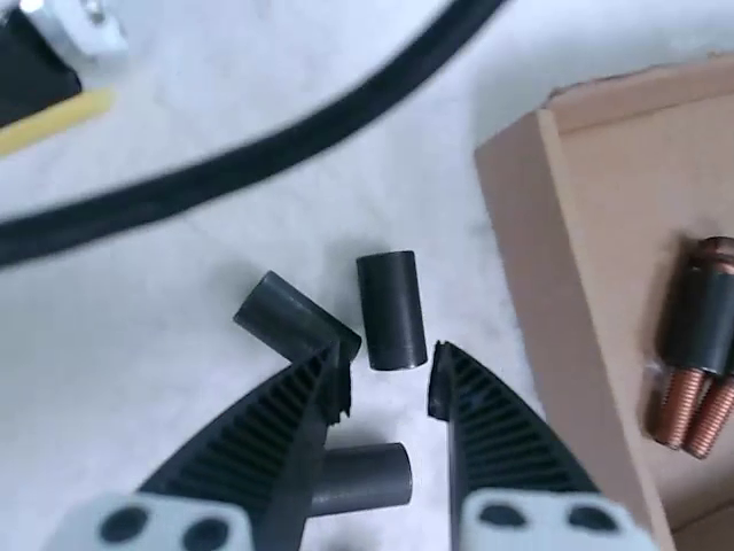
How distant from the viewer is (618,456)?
0.478 feet

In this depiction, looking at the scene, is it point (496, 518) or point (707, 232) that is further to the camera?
point (707, 232)

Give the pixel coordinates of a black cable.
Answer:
[231, 167]

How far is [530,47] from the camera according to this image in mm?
177

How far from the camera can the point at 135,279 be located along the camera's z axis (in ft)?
0.469

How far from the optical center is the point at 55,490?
5.40 inches

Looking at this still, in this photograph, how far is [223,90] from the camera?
150mm

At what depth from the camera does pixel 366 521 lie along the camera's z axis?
160mm

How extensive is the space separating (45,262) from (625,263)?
0.597 ft

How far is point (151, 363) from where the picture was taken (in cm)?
14.4

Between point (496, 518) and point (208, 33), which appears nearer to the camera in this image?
point (496, 518)

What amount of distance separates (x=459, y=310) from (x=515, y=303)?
0.067ft

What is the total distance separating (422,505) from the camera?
164mm

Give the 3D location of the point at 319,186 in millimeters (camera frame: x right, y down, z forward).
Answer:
(-18, -27, 157)

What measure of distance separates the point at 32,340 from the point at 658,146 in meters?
0.209

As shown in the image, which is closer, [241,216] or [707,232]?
[241,216]

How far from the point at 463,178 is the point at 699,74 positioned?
0.233ft

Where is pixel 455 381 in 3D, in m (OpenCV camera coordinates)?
(0.016, 0.022, 0.110)

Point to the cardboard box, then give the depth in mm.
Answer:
[574, 264], 135 mm
